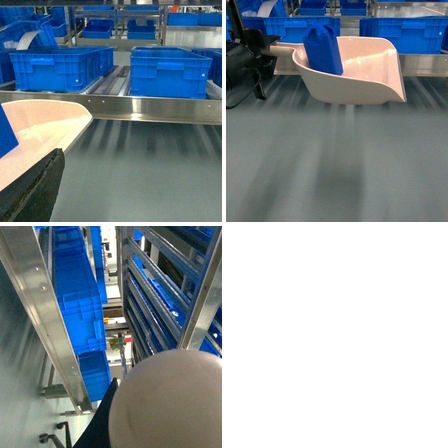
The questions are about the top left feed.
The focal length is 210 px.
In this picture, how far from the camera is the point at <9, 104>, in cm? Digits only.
39.1

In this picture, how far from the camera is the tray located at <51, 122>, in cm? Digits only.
41.0

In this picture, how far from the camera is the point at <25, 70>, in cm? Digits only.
95.4

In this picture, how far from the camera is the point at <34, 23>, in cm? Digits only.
149.0

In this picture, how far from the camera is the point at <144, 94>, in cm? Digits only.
88.7

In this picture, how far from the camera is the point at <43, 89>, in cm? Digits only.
96.2

